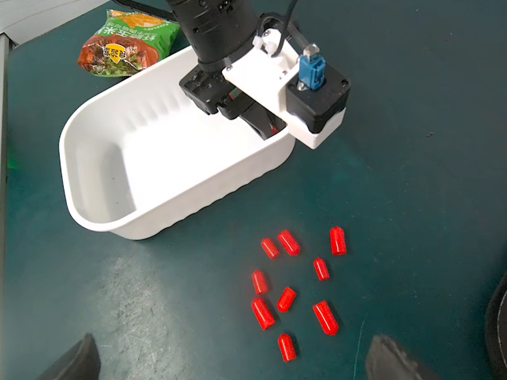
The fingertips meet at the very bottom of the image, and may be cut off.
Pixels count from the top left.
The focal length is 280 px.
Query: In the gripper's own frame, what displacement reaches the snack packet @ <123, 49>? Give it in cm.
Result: It's 14.9cm to the left, 8.2cm up and 37.2cm forward.
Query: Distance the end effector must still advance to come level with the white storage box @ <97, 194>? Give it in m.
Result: 0.227m more.
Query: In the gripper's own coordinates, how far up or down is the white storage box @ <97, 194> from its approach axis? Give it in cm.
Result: Move 5.5cm down.
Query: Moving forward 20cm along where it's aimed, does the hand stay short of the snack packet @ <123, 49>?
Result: Yes.
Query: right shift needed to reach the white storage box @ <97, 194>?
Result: No.
